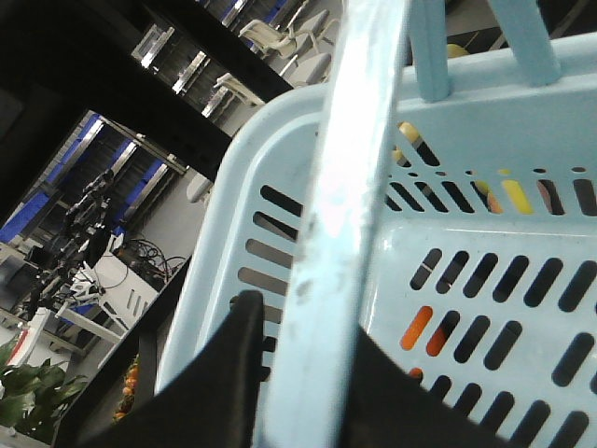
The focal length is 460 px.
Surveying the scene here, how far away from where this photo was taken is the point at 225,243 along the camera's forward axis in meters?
0.255

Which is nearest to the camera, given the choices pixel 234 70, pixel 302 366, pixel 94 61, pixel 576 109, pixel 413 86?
pixel 302 366

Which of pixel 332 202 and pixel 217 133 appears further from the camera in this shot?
pixel 217 133

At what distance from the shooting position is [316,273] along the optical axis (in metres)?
0.079

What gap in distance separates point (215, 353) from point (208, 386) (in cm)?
1.1

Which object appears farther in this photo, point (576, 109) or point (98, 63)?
point (98, 63)

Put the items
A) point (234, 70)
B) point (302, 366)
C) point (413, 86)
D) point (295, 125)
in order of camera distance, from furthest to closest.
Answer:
point (234, 70) → point (295, 125) → point (413, 86) → point (302, 366)

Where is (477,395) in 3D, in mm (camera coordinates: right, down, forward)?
(110, 111, 271)

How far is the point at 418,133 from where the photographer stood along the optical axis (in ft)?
0.812

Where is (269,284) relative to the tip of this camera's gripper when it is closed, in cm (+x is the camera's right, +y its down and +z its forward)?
(-1.2, 1.8, 15.3)

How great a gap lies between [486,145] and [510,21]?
0.249ft

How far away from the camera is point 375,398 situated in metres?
0.071

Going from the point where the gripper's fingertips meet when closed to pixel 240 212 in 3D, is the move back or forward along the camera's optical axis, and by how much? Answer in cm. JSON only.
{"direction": "forward", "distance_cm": 13.8}

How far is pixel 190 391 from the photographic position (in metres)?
0.072

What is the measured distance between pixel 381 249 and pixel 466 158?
11.4cm

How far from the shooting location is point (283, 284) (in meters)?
0.284

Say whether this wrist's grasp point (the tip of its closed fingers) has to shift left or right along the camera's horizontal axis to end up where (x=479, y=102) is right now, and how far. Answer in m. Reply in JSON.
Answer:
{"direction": "right", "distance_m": 0.082}

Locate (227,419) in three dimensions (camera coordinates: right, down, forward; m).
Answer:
(-0.008, 0.030, 0.064)

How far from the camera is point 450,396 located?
0.278 metres

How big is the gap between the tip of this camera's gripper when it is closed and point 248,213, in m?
0.145

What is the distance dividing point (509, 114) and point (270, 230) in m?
0.144

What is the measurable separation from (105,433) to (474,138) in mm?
210

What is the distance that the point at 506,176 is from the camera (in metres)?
0.250

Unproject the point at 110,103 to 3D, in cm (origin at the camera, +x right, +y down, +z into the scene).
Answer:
(-21.6, -12.3, 56.6)

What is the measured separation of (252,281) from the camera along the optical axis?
265mm

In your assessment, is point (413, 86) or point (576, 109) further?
point (413, 86)

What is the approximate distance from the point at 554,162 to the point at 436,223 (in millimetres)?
108
